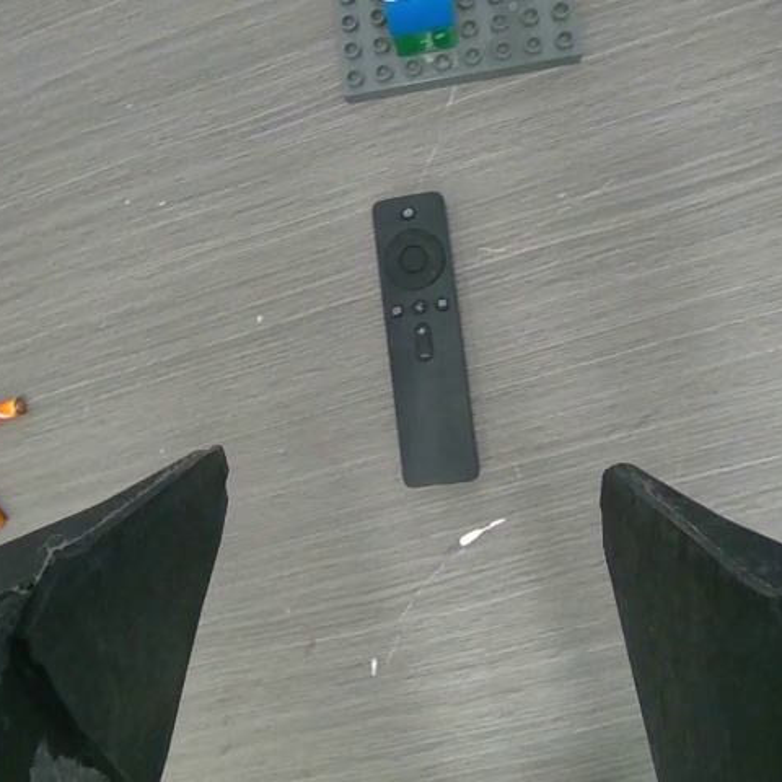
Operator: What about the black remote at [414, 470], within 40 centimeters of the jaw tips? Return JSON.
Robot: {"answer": true}
